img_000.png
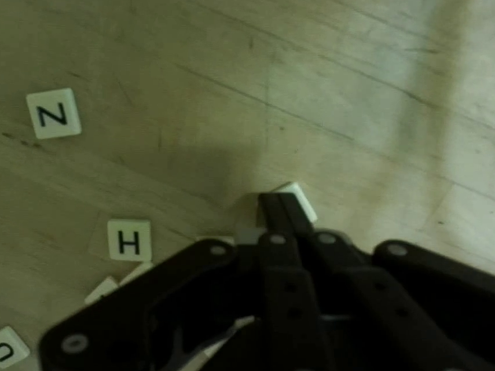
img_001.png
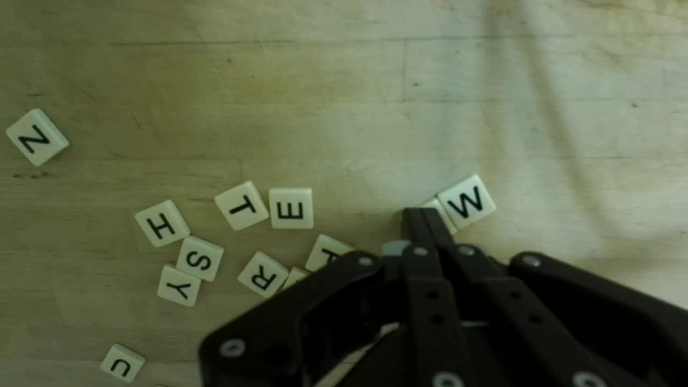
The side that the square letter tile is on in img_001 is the left.
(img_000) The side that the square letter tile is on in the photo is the left.
